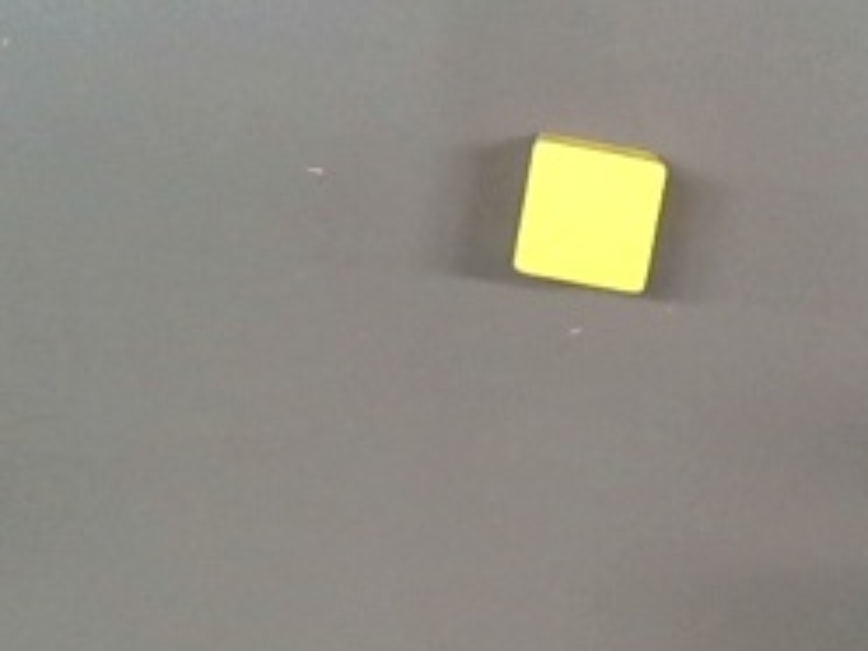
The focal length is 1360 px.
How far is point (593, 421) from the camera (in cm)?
56.7
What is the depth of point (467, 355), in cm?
56.1
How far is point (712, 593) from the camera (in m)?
0.58
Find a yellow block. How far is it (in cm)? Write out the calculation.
Pixel: (596, 194)
Edge pixels: (579, 281), (602, 143)
Size in the image = sqrt((602 - 579)^2 + (281 - 143)^2) = 140 px
Real size: about 5.2 cm
Distance = focal length * real size / size in the image = 1360 * 5.2 / 140 = 50.5 cm
